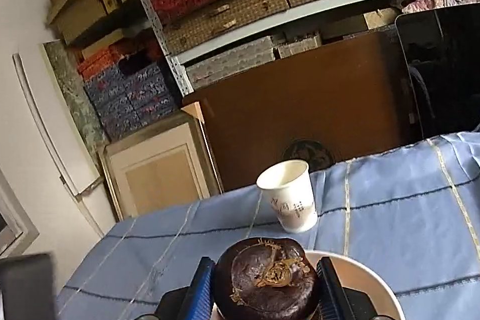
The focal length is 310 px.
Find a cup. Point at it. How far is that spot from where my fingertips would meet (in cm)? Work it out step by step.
Where the fingertips would meet: pixel (269, 272), depth ~ 12.9 cm
Cup: pixel (290, 196), depth ~ 40.4 cm
Ahead = object depth - fingertip depth = 40.4 - 12.9 = 27.5 cm
Right of the fingertips ~ 3.0 cm
Down from the fingertips ~ -2.4 cm
Straight-line distance = sqrt(ahead**2 + right**2 + down**2) = sqrt(27.5**2 + 3.0**2 + (-2.4)**2) = 27.8 cm
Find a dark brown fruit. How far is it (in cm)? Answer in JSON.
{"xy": [267, 297], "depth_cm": 10.1}
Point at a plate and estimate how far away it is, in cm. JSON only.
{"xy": [385, 299], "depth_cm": 24.6}
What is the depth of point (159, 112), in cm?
144.6
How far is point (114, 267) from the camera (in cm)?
52.6
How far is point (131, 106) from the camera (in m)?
1.466
